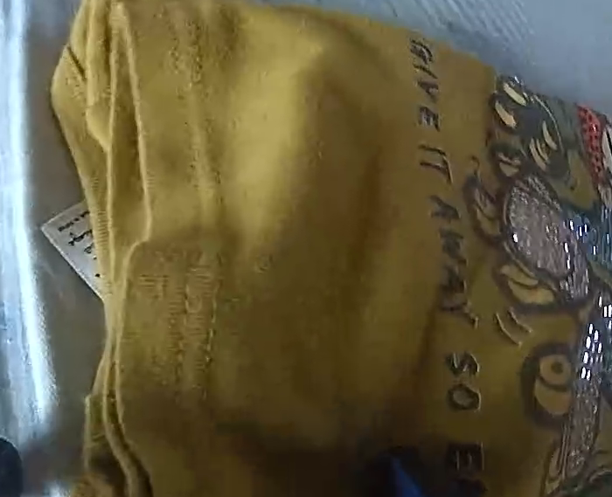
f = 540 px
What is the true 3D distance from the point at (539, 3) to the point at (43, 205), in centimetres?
29.0 centimetres
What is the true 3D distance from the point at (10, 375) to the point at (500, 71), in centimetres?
22.6 centimetres
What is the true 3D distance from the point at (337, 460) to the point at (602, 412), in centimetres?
9.0 centimetres
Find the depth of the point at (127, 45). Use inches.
5.3 inches
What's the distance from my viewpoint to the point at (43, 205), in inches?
5.3 inches
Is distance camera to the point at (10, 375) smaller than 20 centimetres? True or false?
true
